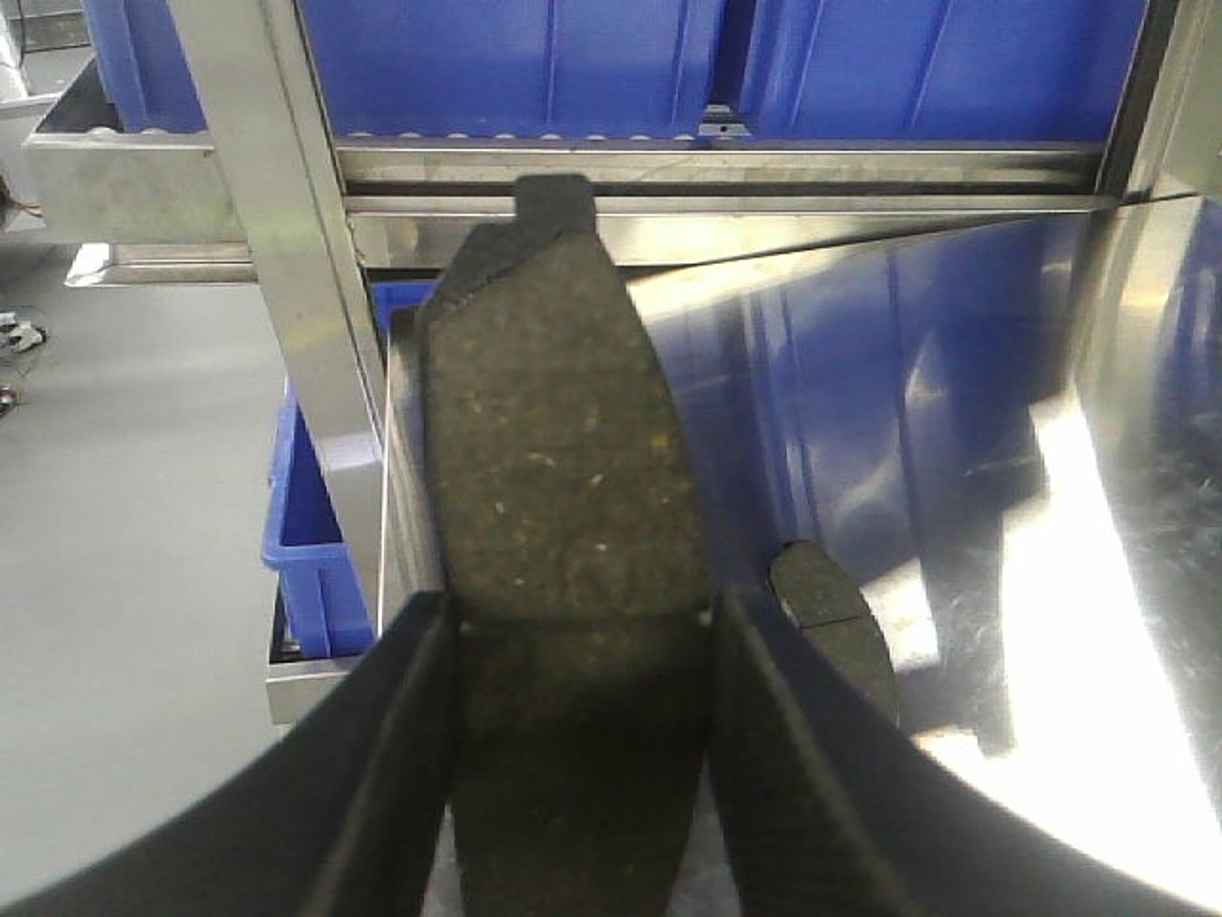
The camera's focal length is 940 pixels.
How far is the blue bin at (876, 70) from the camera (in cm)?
68.2
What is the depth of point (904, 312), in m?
0.613
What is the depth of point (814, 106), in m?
0.723
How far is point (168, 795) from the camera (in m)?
1.253
